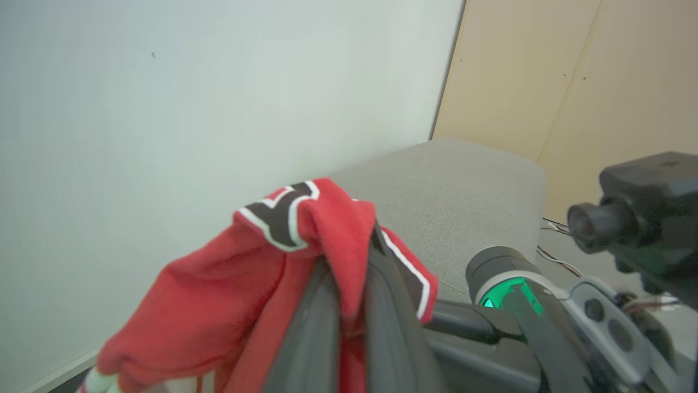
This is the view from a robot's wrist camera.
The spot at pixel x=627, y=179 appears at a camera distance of 3.7 inches.
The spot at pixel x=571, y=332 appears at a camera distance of 4.2 inches.
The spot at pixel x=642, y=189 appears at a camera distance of 3.5 inches.
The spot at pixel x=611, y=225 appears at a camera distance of 3.8 inches.
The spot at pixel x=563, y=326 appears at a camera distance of 4.3 inches.
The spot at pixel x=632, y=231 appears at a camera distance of 3.6 inches.
